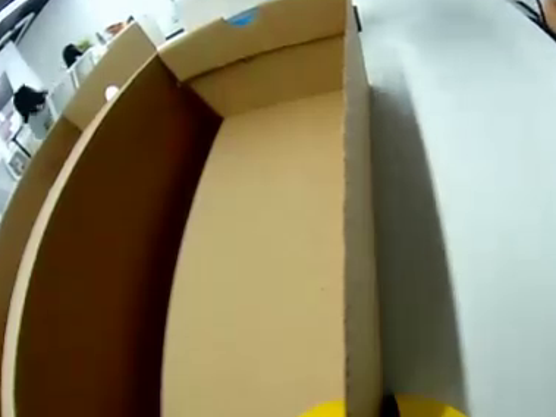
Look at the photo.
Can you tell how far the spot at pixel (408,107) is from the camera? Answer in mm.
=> Approximately 202 millimeters.
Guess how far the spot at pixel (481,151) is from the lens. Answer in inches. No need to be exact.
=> Somewhere near 6 inches.
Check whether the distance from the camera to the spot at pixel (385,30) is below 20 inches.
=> yes
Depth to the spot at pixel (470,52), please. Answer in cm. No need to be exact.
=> About 22 centimeters from the camera.
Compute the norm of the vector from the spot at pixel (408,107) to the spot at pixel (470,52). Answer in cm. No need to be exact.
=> Estimated: 11 centimeters.
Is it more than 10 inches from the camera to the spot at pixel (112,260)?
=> no
